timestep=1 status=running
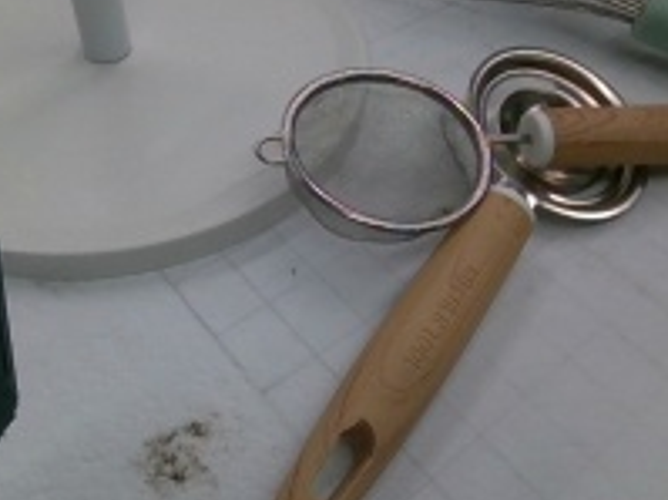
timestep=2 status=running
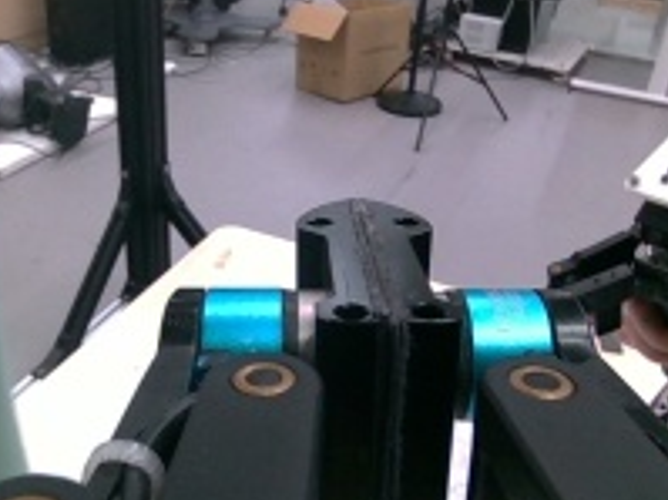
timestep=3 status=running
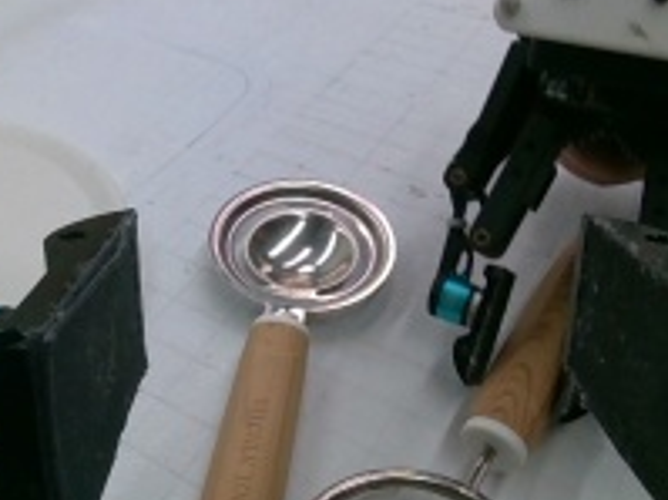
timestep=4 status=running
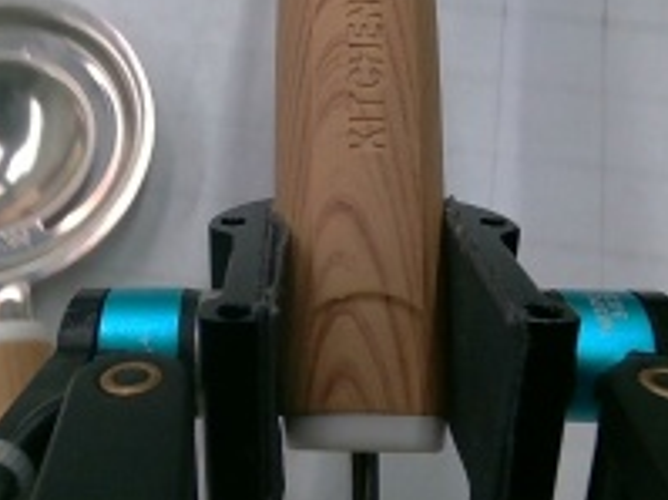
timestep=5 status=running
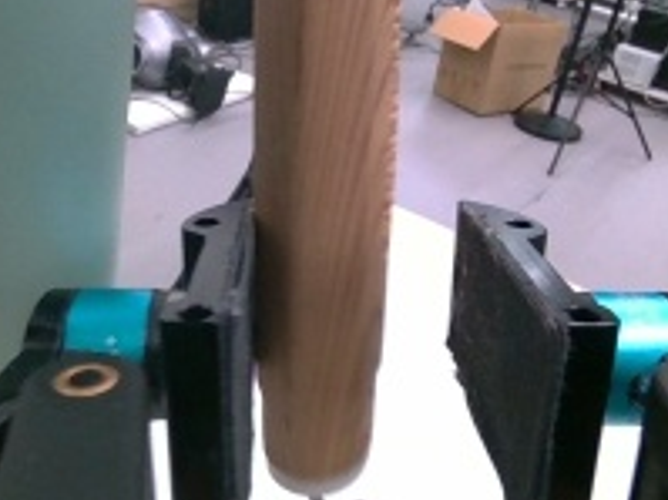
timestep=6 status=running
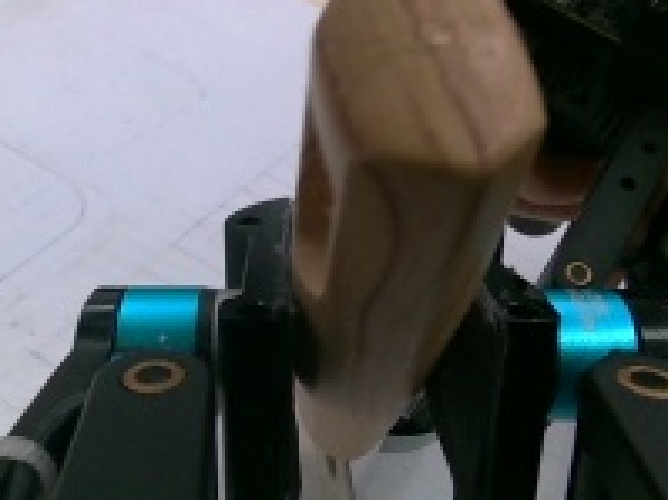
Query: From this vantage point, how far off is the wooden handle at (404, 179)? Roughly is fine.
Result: About 6 centimeters
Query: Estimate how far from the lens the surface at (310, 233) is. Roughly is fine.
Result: About 8 centimeters
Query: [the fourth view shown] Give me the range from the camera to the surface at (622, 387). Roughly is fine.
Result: About 7 centimeters
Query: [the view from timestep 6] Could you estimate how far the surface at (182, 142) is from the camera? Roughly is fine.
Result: About 35 centimeters
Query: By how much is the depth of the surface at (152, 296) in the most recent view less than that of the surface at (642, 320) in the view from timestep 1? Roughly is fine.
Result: 14 centimeters
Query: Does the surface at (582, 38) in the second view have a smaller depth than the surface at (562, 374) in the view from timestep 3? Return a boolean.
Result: False
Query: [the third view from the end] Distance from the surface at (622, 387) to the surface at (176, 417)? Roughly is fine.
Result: About 4 centimeters
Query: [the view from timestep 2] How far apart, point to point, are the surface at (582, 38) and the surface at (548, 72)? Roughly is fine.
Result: About 65 centimeters
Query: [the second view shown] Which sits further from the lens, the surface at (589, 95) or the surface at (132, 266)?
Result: The surface at (589, 95)
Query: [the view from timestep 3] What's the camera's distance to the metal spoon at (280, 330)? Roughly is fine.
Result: About 24 centimeters
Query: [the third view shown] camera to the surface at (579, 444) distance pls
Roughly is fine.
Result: About 24 centimeters
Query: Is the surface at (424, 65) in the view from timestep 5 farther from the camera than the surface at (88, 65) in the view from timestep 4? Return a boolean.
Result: True
